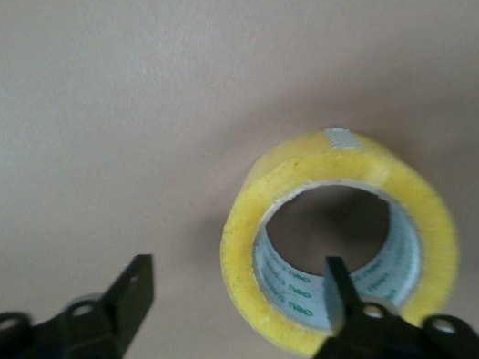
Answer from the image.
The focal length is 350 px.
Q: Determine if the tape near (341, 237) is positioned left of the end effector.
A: no
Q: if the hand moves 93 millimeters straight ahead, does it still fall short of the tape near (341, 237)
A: no
